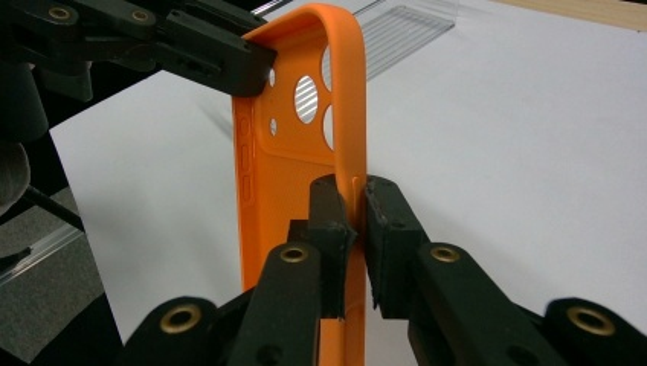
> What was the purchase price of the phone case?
The photo cannot show that.
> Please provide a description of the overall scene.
Black gripper jaws in the foreground hold the edge of an orange phone case, while another black gripper touches its upper part. Behind the case is a white surface with a clear, ridged object lying near the top. A grey floor is visible at the lower left.
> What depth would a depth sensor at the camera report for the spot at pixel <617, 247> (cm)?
about 19.3 cm
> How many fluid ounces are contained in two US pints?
Two US pints contain 32 US fluid ounces.
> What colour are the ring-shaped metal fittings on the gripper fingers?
Brass or gold.
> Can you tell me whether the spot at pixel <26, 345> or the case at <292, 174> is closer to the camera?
the case at <292, 174>
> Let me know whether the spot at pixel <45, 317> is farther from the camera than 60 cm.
yes
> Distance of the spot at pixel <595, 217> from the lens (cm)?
about 20.6 cm
